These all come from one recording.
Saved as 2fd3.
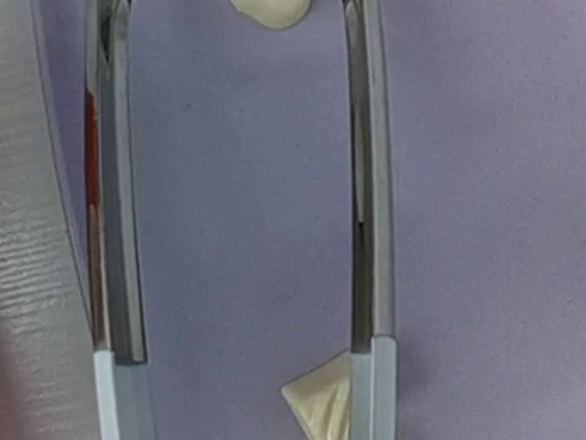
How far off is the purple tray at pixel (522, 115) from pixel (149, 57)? Approx. 5.1 inches
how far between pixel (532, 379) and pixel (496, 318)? Approx. 1.3 inches
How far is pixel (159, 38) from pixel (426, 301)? Approx. 4.8 inches
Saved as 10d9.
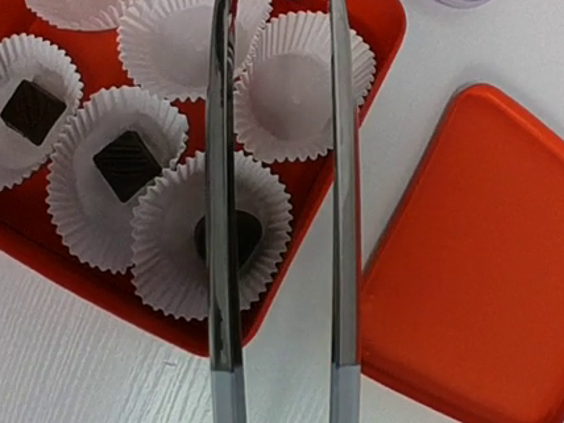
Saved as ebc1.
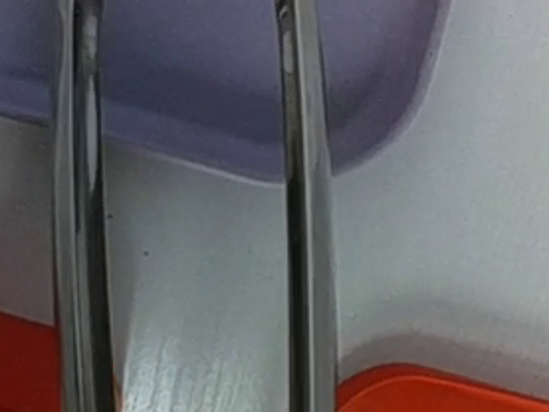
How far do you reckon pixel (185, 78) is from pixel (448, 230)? Approx. 3.1 inches
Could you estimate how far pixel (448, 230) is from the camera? Approx. 6.9 inches
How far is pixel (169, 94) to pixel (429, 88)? Approx. 2.6 inches
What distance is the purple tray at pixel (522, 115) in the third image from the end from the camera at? Approx. 7.8 inches
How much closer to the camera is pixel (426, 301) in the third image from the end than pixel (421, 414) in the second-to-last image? 1.9 inches
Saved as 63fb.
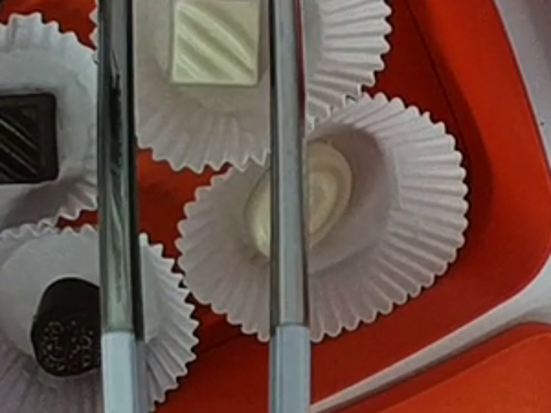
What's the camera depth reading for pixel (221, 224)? Approx. 7.0 inches
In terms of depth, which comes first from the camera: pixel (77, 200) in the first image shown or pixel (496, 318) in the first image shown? Pixel (77, 200) in the first image shown
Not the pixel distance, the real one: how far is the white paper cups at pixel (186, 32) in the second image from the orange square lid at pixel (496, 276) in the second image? Approx. 8.9 inches
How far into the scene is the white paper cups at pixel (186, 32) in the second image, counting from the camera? Approx. 8.9 inches
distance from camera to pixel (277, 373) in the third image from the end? Approx. 9.1 inches
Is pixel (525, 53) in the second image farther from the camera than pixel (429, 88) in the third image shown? Yes
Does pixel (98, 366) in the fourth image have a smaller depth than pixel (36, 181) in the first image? No
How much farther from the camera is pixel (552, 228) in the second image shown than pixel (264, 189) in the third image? 3.6 inches
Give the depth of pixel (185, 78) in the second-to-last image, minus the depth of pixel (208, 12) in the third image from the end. -2.6 inches
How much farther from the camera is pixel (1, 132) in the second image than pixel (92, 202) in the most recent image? 1.2 inches
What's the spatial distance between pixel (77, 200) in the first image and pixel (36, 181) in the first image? Approx. 0.6 inches
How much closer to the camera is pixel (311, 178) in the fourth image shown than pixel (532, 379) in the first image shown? 1.1 inches
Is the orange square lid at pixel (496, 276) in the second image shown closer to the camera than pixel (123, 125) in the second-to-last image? No
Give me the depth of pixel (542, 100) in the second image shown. Approx. 10.5 inches
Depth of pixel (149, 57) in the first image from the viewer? Approx. 6.6 inches
